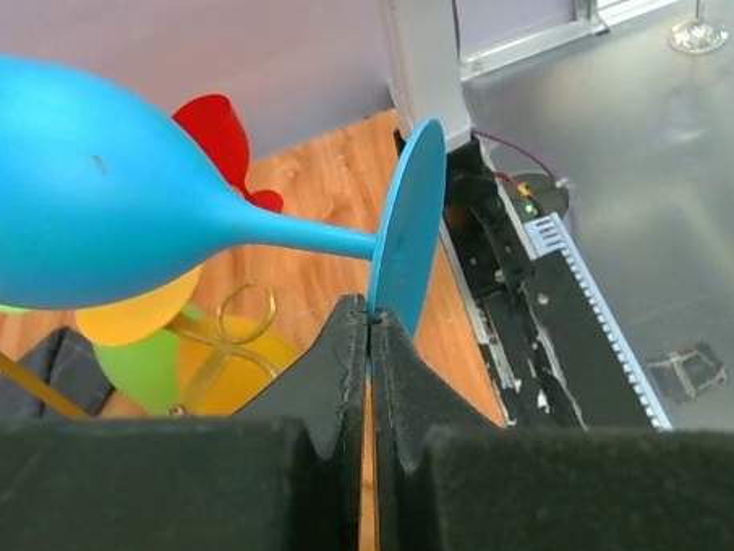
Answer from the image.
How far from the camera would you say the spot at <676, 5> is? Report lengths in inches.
32.9 in.
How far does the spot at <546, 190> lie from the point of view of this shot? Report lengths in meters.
0.717 m.
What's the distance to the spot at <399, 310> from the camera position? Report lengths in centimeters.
16.2 cm.
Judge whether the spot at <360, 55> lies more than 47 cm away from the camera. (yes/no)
Yes.
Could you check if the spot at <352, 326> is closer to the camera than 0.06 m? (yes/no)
No.
